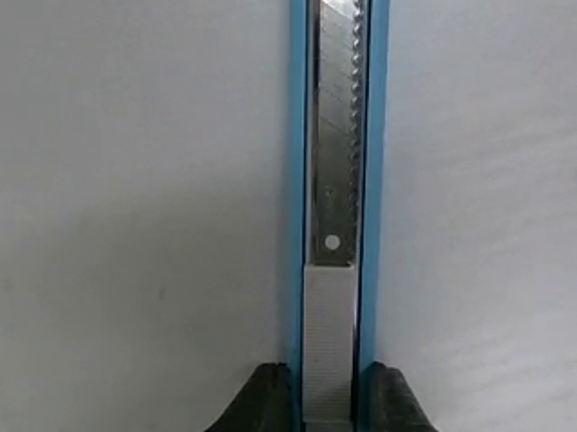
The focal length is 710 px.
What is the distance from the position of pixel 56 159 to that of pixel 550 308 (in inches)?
4.08

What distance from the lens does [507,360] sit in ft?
0.478

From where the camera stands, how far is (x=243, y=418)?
0.358 feet

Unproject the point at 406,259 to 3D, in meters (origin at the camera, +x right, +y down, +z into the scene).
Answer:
(0.024, 0.009, 0.143)

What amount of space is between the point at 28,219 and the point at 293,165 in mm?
54

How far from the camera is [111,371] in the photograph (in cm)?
15.1

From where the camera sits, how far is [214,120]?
0.141 meters

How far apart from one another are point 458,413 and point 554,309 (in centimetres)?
3.1

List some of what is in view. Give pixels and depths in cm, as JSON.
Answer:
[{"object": "slim grey-blue utility knife", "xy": [335, 131], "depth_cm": 13.4}]

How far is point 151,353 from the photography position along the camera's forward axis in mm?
150

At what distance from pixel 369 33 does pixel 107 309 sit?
0.248 ft

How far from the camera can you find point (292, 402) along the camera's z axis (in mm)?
116

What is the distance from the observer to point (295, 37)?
13.4 centimetres

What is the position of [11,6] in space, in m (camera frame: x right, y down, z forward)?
(-0.049, -0.037, 0.139)

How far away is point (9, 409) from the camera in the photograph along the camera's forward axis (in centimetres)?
15.4
